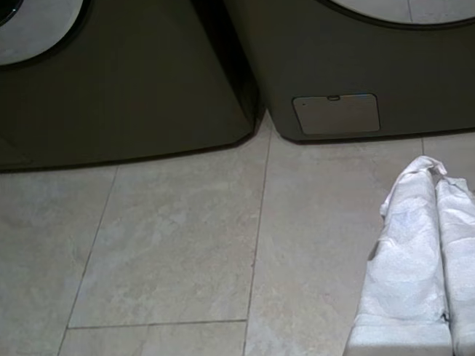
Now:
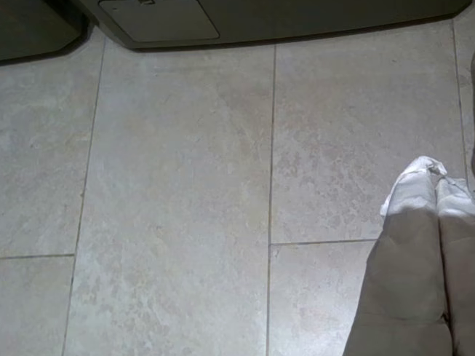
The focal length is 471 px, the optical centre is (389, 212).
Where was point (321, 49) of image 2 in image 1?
[462, 142]
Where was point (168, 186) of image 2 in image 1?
[334, 257]
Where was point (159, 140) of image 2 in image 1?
[323, 217]
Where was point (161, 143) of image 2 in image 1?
[325, 219]
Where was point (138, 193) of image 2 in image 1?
[306, 263]
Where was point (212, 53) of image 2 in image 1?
[366, 145]
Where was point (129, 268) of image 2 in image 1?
[299, 333]
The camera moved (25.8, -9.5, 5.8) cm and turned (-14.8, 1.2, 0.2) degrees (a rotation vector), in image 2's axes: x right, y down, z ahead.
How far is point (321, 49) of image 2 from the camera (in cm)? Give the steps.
Same point in image 1: (462, 142)
Lens distortion: small
With the camera's turn undone = (462, 142) rotated by (14.8, -1.2, -0.2) degrees = (457, 10)
Shift in x = 457 − 321 = 136 px
Pixels from centre = 457 − 389 = 68 px
Depth = (focal length × move right − pixels from centre × move ahead) ÷ shift = (471 × 25.8 − 68 × 5.8) ÷ 136 = (12151.8 − 394.4) ÷ 136 = 11757.4 ÷ 136 = 86.5 cm
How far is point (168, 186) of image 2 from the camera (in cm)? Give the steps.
Same point in image 1: (334, 257)
Lens distortion: small
With the camera's turn undone = (334, 257) rotated by (14.8, -1.2, -0.2) degrees = (323, 135)
Shift in x = 323 − 168 = 155 px
Pixels from centre = 323 − 389 = -66 px
Depth = (focal length × move right − pixels from centre × move ahead) ÷ shift = (471 × 25.8 − (-66) × 5.8) ÷ 155 = (12151.8 − (-382.8)) ÷ 155 = 12534.6 ÷ 155 = 80.9 cm
